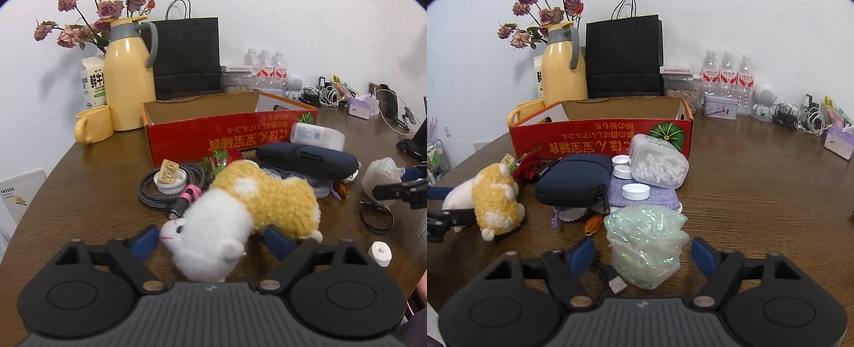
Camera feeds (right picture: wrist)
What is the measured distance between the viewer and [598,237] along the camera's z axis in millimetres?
197

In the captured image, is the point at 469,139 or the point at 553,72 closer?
the point at 553,72

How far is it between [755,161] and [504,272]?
1.274ft

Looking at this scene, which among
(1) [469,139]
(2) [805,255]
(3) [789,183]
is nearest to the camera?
(2) [805,255]

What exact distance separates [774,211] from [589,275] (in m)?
0.225

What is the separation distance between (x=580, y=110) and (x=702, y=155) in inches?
13.89

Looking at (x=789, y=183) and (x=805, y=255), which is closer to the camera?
(x=805, y=255)

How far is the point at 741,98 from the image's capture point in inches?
24.85

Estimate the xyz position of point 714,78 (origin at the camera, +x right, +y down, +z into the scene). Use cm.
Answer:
(24.4, -32.3, 62.3)

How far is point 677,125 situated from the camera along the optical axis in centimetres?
30.2

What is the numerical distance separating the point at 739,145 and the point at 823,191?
201 millimetres

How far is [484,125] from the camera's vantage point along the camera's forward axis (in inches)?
38.84

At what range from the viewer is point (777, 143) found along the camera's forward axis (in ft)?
1.429

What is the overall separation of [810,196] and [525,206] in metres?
0.415

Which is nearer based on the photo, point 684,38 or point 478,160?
point 478,160

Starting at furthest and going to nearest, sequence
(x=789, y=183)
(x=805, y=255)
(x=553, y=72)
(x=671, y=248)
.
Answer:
(x=553, y=72), (x=789, y=183), (x=805, y=255), (x=671, y=248)

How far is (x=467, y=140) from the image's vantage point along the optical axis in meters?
1.076

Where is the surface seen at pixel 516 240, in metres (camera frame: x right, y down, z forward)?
(-0.136, 0.070, 0.191)

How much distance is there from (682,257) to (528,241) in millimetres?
156

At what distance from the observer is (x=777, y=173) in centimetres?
30.6

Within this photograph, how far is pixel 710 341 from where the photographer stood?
35 mm

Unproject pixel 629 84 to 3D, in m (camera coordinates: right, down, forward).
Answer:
(-0.036, -0.291, 0.639)

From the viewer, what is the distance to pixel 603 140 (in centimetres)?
32.7
